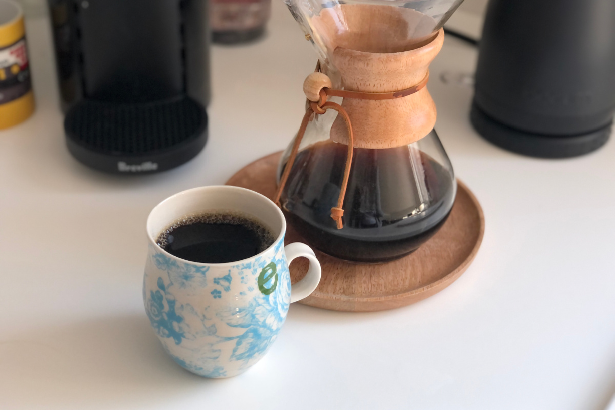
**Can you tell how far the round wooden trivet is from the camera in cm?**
73.0 centimetres

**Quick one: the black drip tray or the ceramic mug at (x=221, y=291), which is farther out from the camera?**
the black drip tray

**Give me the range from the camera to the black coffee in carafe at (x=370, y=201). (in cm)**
69.7 centimetres

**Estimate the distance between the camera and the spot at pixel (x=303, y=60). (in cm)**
108.5 centimetres

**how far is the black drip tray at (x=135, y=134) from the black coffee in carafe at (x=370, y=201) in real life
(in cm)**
25.9 centimetres

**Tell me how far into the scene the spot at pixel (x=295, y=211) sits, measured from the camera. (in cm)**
72.1 centimetres

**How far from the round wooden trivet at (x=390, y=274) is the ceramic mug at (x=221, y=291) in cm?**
17.8 centimetres

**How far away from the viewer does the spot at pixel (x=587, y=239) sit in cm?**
80.5 centimetres

